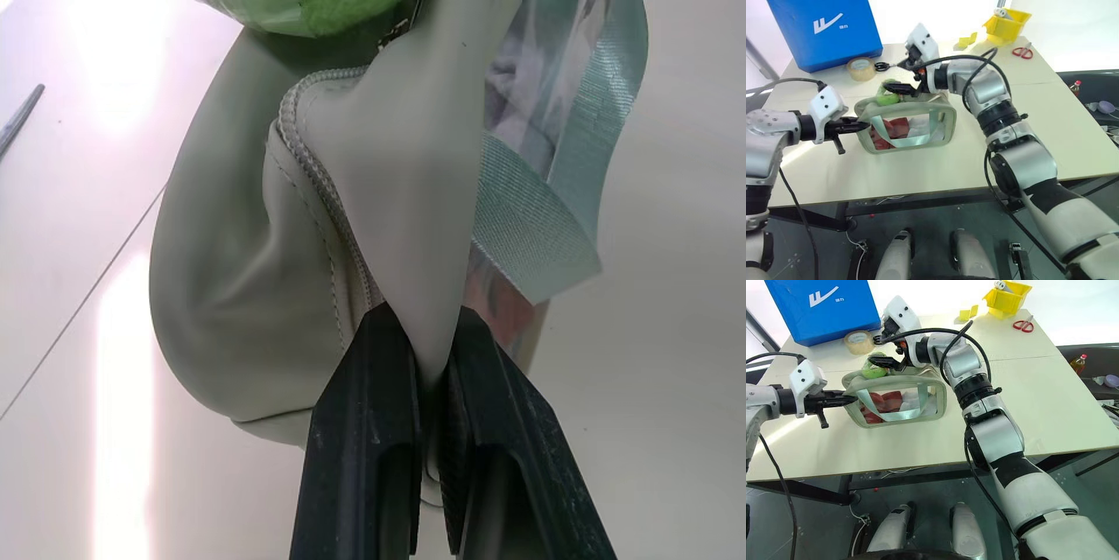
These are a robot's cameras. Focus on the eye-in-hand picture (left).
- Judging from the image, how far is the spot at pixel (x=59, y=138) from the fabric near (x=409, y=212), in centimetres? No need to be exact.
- ~42 centimetres
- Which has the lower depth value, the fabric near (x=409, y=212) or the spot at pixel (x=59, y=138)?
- Should be the fabric near (x=409, y=212).
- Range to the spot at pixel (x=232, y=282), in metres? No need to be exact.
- About 0.09 metres from the camera.
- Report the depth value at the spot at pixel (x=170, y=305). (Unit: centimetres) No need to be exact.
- Close to 9 centimetres.
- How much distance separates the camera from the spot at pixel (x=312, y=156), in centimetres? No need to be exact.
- The depth is 9 centimetres.
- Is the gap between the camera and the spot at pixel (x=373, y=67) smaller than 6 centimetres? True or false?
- False
